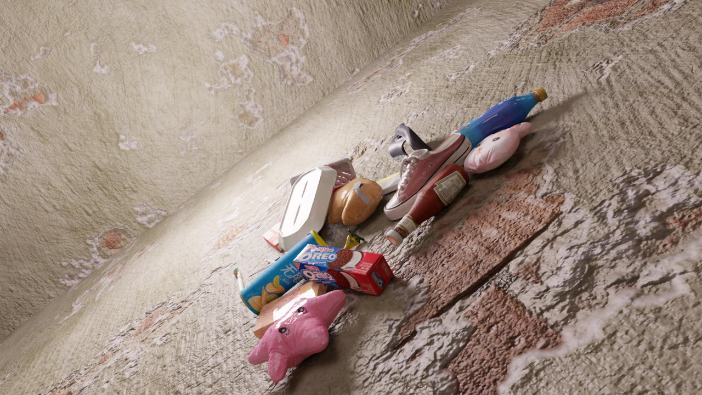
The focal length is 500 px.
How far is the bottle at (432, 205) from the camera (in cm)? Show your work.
Opposite edges: (389, 241), (464, 170)
Real span across the view ≈ 20.4 cm
Span in the image = √((464 − 389)² + (241 − 170)²) = 103 px
Depth = focal length × real span ÷ span in the image = 500 × 20.4 ÷ 103 = 99.0 cm
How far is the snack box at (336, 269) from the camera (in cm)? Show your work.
Opposite edges: (293, 260), (393, 276)
Real span across the view ≈ 19.1 cm
Span in the image = √((393 − 293)² + (276 − 260)²) = 101 px
Depth = focal length × real span ÷ span in the image = 500 × 19.1 ÷ 101 = 94.6 cm
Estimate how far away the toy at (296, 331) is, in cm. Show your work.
Opposite edges: (268, 370), (346, 295)
Real span across the view ≈ 18.5 cm
Span in the image = √((346 − 268)² + (370 − 295)²) = 108 px
Depth = focal length × real span ÷ span in the image = 500 × 18.5 ÷ 108 = 85.6 cm
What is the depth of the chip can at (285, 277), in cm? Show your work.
Opposite edges: (240, 297), (319, 235)
Real span across the view ≈ 21.9 cm
Span in the image = √((319 − 240)² + (297 − 235)²) = 100 px
Depth = focal length × real span ÷ span in the image = 500 × 21.9 ÷ 100 = 109.5 cm
